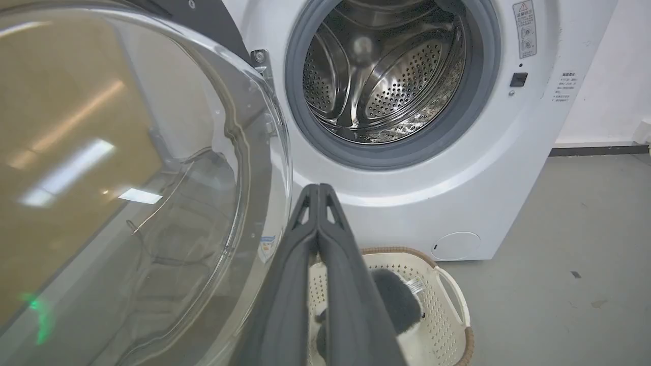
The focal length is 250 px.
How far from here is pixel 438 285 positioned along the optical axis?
18.82 inches

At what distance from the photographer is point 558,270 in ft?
2.034

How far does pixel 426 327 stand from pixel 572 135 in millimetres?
1067

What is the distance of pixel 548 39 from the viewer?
1.135 ft

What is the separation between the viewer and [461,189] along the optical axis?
50.0 centimetres

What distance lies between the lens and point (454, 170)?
49.1 cm

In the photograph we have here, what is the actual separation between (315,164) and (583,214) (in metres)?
0.917

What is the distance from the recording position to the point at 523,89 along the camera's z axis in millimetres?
395

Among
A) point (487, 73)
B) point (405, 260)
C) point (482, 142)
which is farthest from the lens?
point (405, 260)

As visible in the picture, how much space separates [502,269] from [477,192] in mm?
302

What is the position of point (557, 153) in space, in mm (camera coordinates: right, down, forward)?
(1004, -97, 1020)

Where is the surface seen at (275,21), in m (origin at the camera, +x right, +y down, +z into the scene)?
(-0.069, -0.226, 0.357)

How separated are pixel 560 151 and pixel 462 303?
103.8 cm

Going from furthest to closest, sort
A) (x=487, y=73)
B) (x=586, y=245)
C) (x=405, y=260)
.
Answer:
1. (x=586, y=245)
2. (x=405, y=260)
3. (x=487, y=73)

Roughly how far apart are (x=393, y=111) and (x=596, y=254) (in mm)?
701

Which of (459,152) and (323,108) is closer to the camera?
(459,152)

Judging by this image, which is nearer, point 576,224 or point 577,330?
point 577,330

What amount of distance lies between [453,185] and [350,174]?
209 mm

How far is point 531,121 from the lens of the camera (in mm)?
408

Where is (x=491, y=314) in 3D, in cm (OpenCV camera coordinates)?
(38.6, 31.8, 55.2)

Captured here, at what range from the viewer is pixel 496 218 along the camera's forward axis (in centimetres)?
54.6

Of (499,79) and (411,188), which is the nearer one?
(499,79)

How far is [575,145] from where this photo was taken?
39.26 inches
